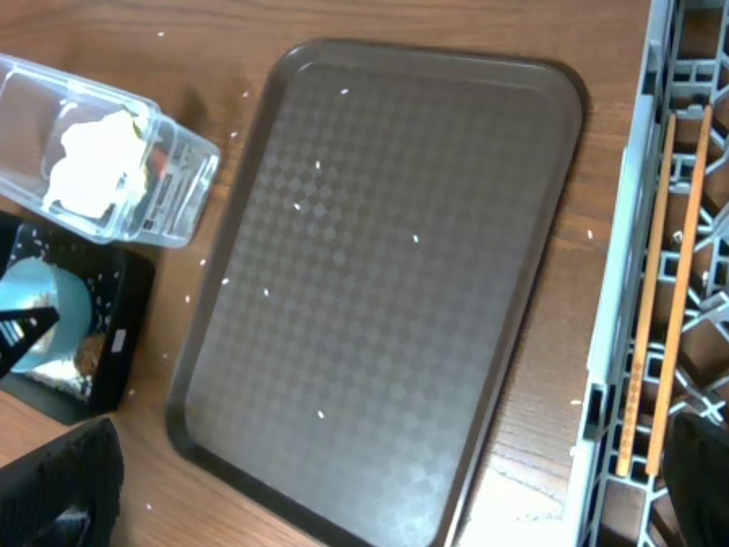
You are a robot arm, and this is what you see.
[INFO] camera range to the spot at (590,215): 37 centimeters
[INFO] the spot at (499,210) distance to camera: 40 centimeters
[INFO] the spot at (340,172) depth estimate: 47 centimeters
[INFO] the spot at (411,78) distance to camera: 46 centimeters
